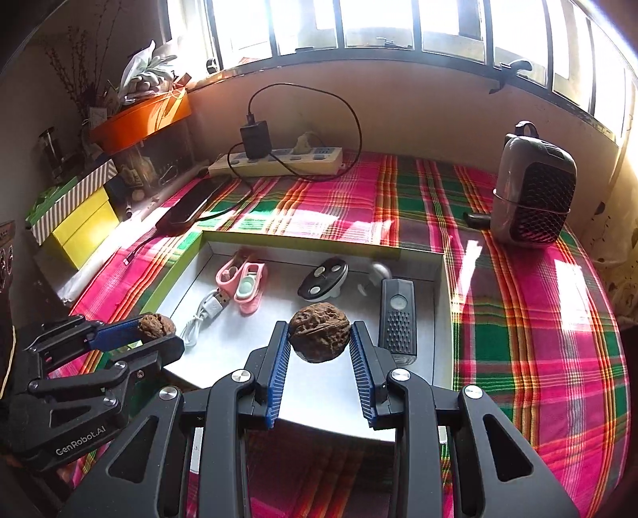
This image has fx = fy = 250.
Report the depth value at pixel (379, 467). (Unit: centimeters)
11.2 centimetres.

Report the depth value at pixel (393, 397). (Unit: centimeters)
7.1 centimetres.

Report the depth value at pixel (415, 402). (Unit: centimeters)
6.3 centimetres.

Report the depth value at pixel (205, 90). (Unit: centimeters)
42.3 centimetres.

